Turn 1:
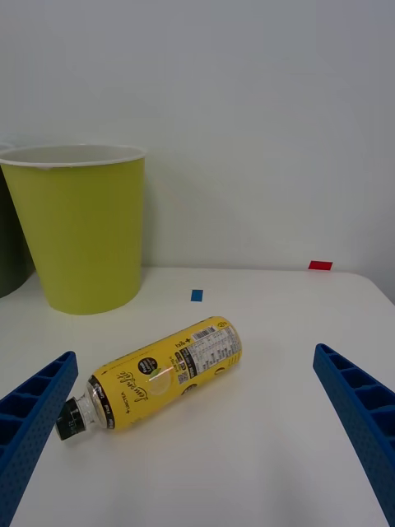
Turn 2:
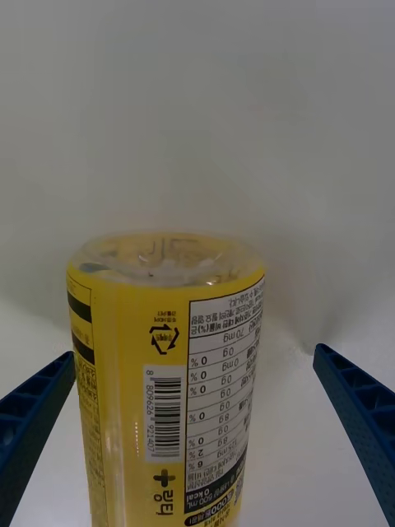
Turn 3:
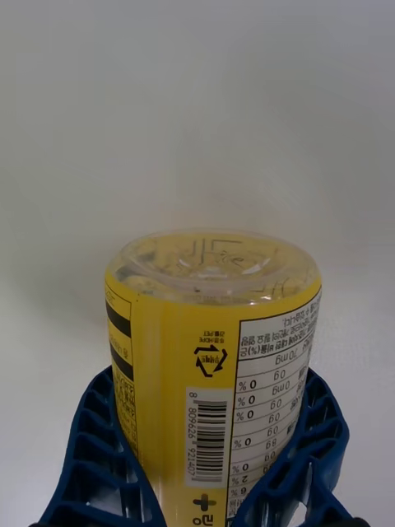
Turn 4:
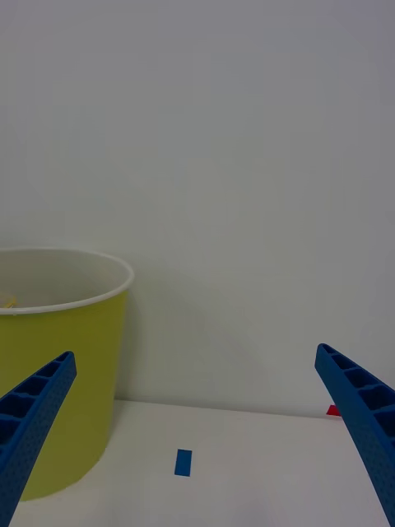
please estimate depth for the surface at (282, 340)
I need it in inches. 18.6 in.
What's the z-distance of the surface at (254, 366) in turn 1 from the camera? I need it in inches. 16.0 in.
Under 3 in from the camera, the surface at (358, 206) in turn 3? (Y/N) N.
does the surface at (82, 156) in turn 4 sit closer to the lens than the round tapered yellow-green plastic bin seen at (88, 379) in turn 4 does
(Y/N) N.
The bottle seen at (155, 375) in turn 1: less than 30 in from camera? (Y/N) Y.
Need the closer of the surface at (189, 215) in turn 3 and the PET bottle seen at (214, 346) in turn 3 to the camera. The PET bottle seen at (214, 346) in turn 3.
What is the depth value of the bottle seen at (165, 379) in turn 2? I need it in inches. 3.3 in.
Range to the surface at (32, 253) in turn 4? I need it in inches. 16.7 in.
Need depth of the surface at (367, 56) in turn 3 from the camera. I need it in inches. 4.3 in.
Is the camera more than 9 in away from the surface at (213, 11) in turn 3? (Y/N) N.
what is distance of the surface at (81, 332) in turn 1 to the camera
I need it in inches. 18.1 in.
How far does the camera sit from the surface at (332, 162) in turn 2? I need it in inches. 4.8 in.
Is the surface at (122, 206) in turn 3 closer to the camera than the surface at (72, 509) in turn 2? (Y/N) Y.
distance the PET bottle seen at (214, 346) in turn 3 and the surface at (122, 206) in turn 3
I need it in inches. 3.1 in.
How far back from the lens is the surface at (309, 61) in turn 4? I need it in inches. 14.2 in.
